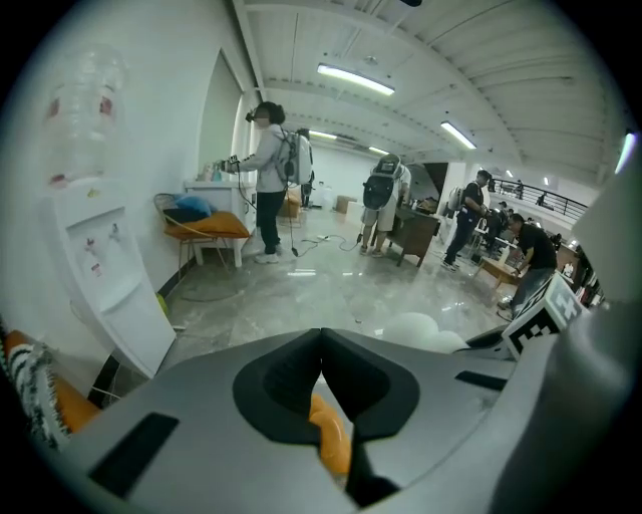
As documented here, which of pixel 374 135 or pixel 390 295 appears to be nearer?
pixel 390 295

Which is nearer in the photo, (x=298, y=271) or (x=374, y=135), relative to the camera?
(x=298, y=271)

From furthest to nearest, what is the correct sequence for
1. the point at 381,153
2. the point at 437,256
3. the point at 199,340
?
the point at 381,153, the point at 437,256, the point at 199,340

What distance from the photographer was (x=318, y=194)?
5810 mm

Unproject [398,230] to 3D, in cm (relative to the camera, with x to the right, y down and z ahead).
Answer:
(127.8, -37.8, 227.2)

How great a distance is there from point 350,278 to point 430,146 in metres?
5.39

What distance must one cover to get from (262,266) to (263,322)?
2.434 ft

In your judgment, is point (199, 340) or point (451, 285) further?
point (451, 285)

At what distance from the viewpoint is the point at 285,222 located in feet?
10.91

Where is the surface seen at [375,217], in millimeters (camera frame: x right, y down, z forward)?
(769, -498, 1975)

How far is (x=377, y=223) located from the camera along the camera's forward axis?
200.1 centimetres

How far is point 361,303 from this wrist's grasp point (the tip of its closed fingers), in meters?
1.24

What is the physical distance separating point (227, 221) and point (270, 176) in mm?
581

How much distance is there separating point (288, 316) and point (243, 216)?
112.6 centimetres

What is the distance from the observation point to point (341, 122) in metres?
3.78

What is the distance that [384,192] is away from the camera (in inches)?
63.98

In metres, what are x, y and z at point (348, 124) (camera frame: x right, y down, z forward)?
(0.915, -3.995, 3.852)

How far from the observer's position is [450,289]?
64.19 inches

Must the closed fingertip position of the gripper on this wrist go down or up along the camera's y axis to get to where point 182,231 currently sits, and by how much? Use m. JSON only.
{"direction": "up", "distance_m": 0.185}

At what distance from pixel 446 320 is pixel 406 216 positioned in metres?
1.43

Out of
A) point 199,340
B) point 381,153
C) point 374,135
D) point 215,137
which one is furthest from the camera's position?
point 381,153

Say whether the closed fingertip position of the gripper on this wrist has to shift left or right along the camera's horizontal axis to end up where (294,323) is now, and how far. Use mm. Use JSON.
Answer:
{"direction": "left", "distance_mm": 171}

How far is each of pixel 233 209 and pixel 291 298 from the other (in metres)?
0.93

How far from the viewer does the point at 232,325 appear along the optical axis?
0.84 m

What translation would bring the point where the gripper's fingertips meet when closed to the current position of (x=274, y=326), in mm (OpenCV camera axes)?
(-294, 414, 794)

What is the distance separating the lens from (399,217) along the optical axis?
2179mm

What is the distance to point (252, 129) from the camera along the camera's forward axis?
2.97m
